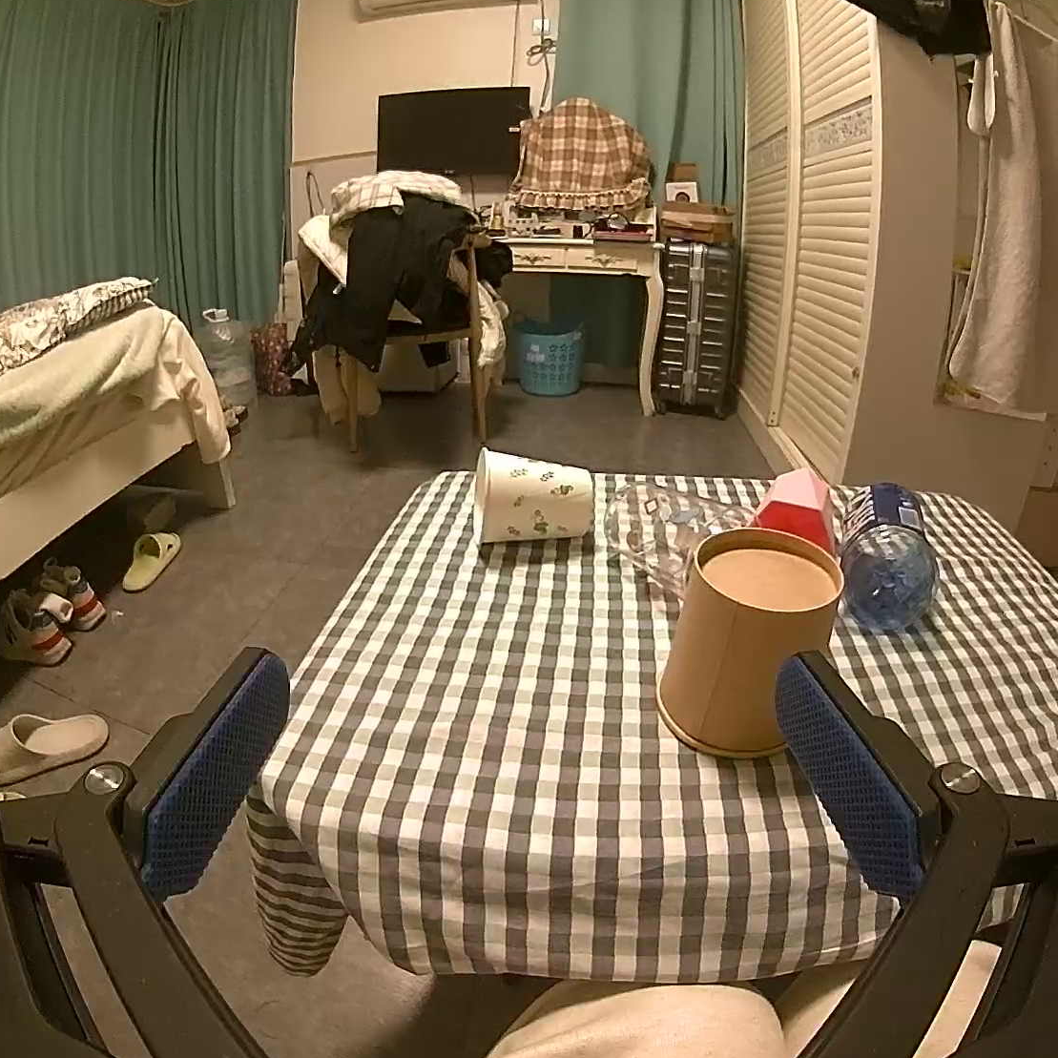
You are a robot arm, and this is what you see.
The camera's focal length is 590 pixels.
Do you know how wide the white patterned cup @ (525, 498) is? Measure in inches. Around 2.2 inches, I'd say.
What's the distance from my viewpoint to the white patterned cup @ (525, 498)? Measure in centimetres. Close to 40.2 centimetres.
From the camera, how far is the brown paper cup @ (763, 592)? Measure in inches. 9.4 inches or so.
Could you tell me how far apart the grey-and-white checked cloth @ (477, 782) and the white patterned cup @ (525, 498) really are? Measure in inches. Roughly 8.1 inches in a straight line.
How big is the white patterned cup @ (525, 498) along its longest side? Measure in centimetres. 8.3 centimetres.
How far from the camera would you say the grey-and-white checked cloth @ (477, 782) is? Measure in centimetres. Depth: 23.8 centimetres.
